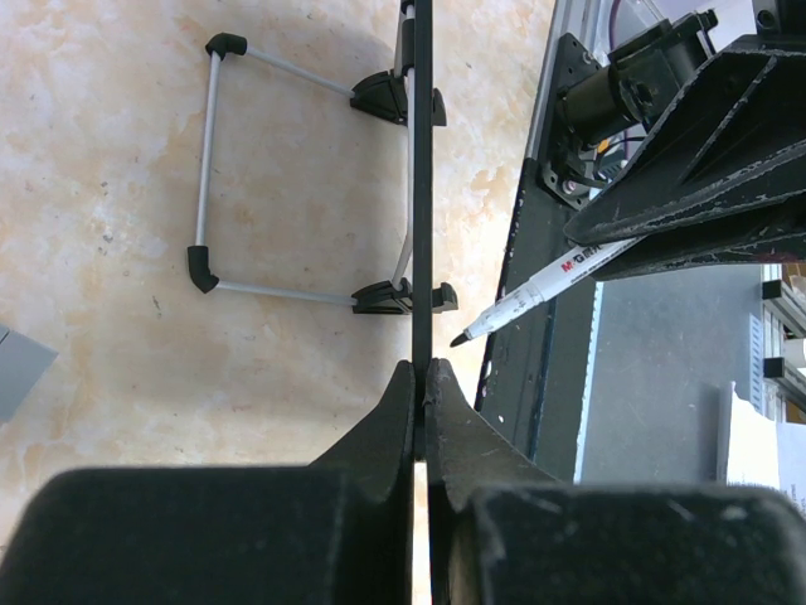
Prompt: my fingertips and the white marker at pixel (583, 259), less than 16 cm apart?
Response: yes

